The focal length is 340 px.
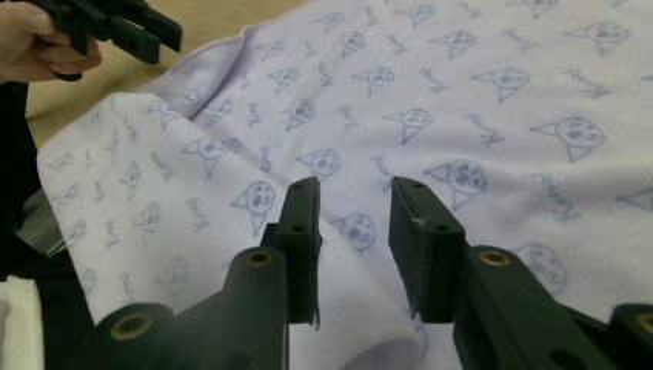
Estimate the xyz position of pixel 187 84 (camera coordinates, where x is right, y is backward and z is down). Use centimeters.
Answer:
(-13.4, -32.1, -9.7)

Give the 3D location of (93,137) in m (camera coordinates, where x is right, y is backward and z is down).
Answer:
(-0.201, -0.287, -0.040)

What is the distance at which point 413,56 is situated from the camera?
241mm

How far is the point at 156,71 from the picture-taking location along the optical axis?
0.374 meters

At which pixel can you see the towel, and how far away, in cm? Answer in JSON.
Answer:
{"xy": [462, 93], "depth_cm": 20.7}

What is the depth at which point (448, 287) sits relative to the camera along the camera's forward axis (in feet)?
0.244

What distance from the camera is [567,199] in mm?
153

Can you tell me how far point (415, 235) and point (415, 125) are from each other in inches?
5.47

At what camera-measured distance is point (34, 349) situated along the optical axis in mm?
243

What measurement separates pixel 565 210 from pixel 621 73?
9.2 cm

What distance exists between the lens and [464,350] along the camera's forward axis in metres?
0.068

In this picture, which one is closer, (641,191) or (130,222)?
(641,191)

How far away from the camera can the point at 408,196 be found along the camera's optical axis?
0.091 meters

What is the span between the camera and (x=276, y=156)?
0.231 metres

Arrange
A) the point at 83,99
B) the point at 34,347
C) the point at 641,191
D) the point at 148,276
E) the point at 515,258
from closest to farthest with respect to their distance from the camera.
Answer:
the point at 515,258, the point at 641,191, the point at 148,276, the point at 34,347, the point at 83,99

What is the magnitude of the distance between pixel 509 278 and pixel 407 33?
240 mm

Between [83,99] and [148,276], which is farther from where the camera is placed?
[83,99]

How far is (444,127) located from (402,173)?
0.039m
